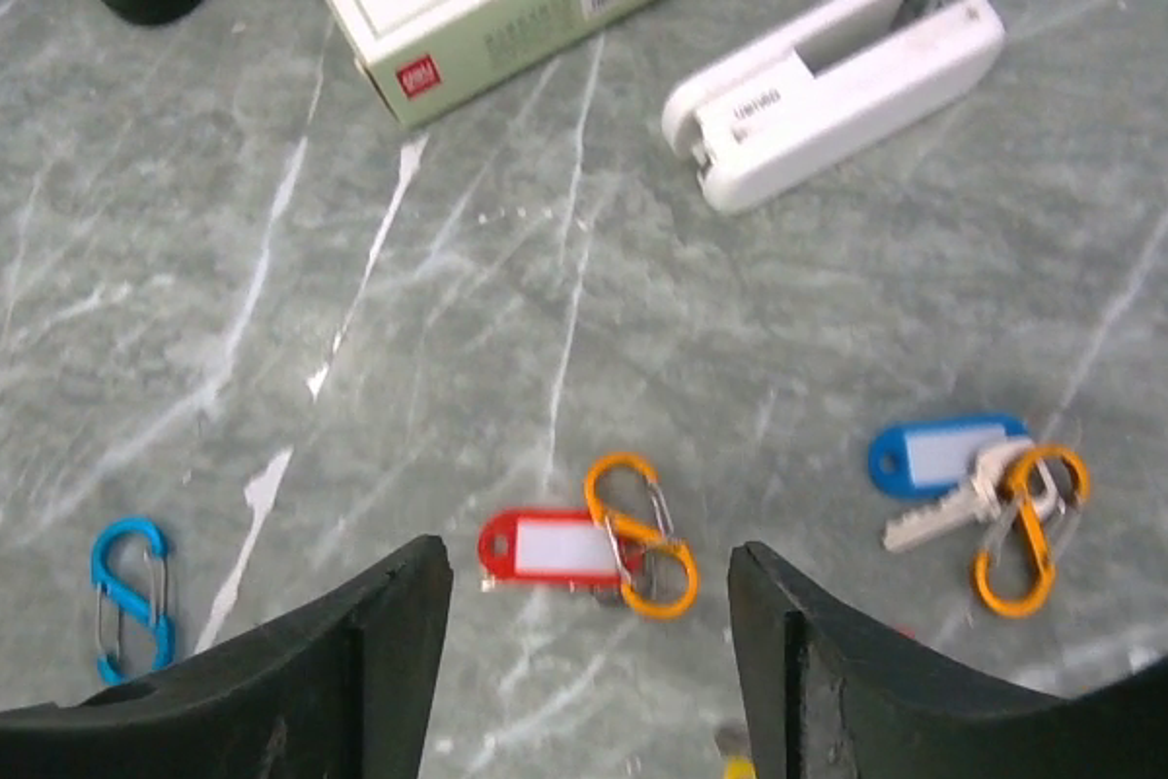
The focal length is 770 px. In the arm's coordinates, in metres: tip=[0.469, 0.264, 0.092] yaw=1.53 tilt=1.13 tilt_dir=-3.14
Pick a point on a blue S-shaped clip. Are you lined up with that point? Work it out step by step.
Blue S-shaped clip: pixel (146, 608)
Spot straight below the gripper: (627, 583)
Offset right in the picture ~ -0.144 m
Offset up in the picture ~ -0.009 m
Picture right, in the arm's axes = (cos(yaw), sin(yaw)) = (cos(1.53), sin(1.53)) = (0.041, 0.999)
Picture up, in the arm's axes = (-sin(yaw), cos(yaw)) = (-0.999, 0.041)
Move = offset right * picture right + offset up * picture up = -0.144 * (0.041, 0.999) + (-0.009) * (-0.999, 0.041) = (0.003, -0.144) m
Target = tip + move = (0.469, 0.264) + (0.003, -0.144) = (0.472, 0.120) m
Length of the move = sqrt(0.003**2 + (-0.144)**2) = 0.144 m
Lined up (within 0.02 m)? 0.144 >= 0.02, so no
